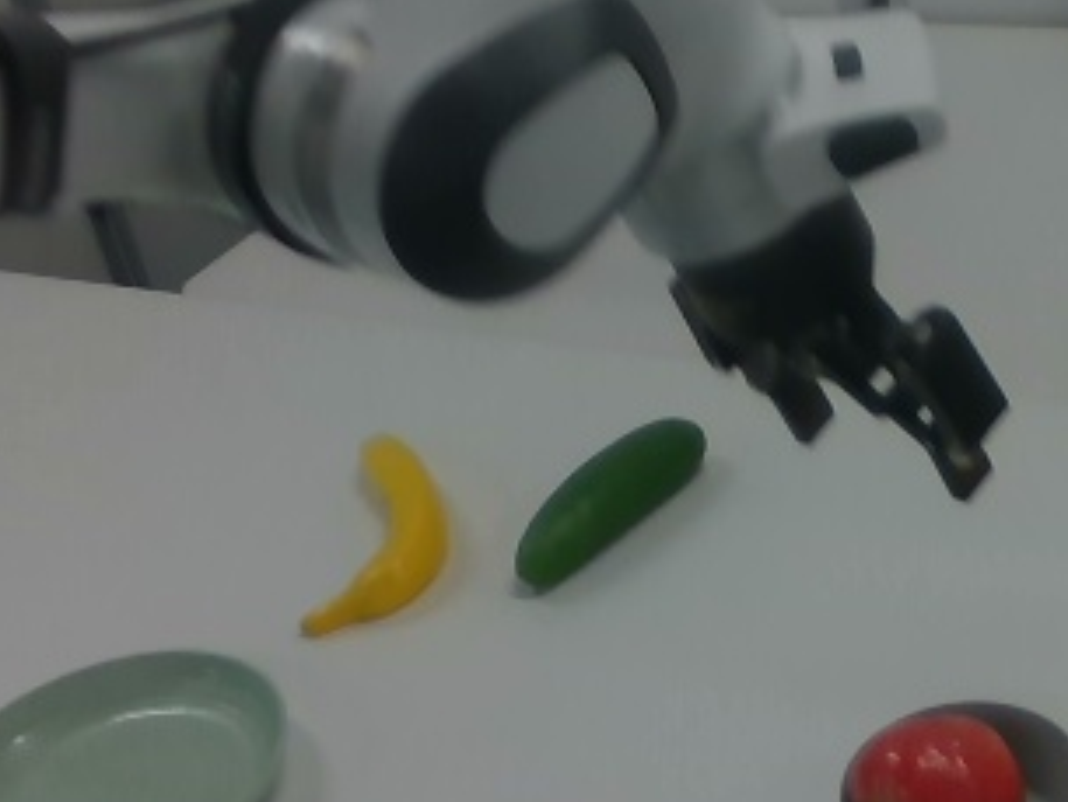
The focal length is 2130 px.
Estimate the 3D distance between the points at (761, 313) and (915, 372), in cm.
6.2
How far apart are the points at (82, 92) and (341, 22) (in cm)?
8.6
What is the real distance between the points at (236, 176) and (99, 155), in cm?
4.3
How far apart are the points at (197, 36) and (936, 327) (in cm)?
28.3
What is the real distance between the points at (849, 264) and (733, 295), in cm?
4.6
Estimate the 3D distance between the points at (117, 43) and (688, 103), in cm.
18.6
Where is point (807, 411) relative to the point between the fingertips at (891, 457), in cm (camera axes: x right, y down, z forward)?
-3.6, -2.0, 1.8
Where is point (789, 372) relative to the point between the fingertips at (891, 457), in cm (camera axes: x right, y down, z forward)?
-4.4, -3.6, 0.4
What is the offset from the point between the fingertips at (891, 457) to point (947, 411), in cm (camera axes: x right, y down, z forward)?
1.9, -1.6, -9.9
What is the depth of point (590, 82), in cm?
66.1
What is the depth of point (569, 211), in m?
0.673
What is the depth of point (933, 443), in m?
0.843
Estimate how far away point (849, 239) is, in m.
0.799
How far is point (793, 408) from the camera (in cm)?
92.3
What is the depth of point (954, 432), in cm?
82.3
